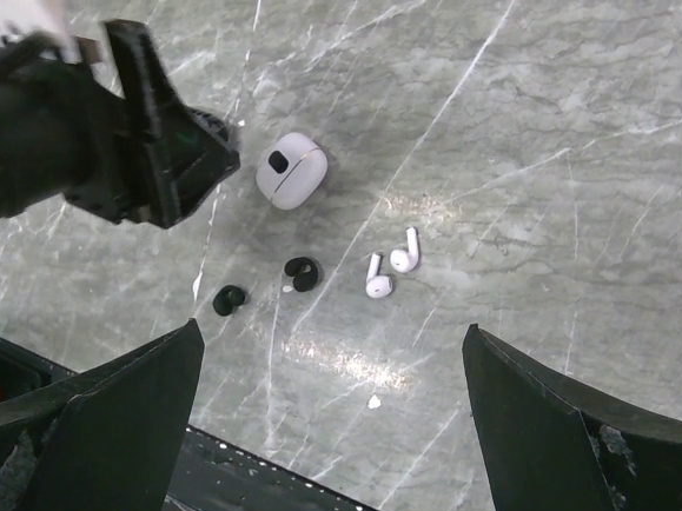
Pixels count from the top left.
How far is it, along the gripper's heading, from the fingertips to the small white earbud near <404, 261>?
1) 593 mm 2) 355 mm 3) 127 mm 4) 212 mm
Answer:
3
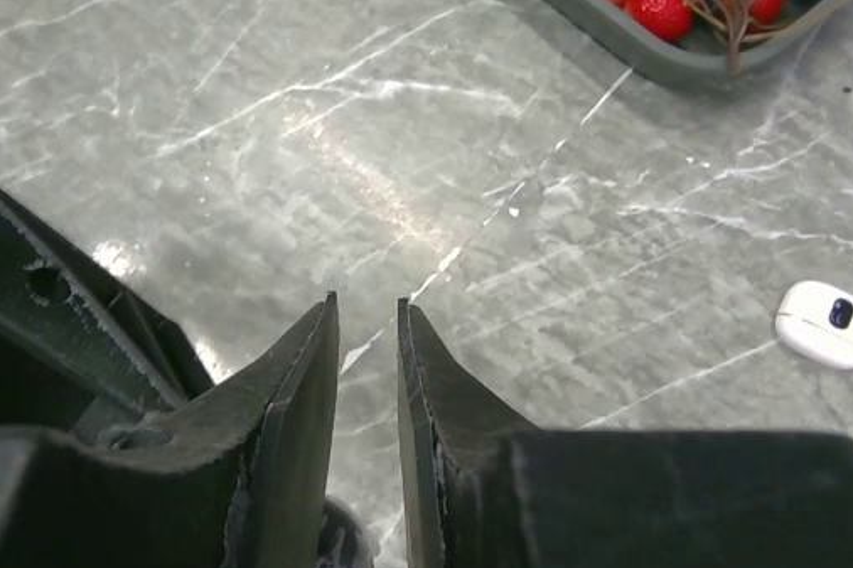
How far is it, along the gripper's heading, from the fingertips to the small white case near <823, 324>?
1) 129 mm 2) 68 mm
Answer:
1
